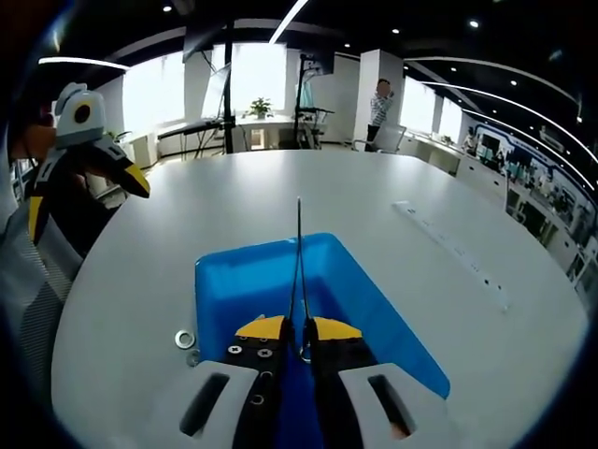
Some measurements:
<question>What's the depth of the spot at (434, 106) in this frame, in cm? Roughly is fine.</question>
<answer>377cm</answer>
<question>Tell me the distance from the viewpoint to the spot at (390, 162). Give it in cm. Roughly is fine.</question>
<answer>67cm</answer>
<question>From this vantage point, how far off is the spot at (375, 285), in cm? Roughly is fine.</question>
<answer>13cm</answer>
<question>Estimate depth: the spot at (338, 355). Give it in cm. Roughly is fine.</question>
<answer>7cm</answer>
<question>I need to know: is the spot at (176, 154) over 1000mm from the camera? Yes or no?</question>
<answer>yes</answer>
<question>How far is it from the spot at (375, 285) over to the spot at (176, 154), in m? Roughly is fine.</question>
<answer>4.74m</answer>
